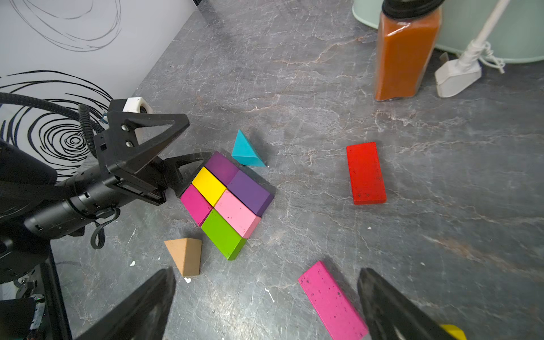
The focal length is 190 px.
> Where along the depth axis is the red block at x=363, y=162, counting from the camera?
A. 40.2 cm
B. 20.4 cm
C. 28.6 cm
B
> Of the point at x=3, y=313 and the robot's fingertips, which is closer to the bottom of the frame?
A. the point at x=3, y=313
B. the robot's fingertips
A
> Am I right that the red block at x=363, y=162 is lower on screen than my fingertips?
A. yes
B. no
B
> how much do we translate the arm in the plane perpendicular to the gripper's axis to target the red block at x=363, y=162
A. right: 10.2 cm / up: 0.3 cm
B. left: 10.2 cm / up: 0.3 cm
A
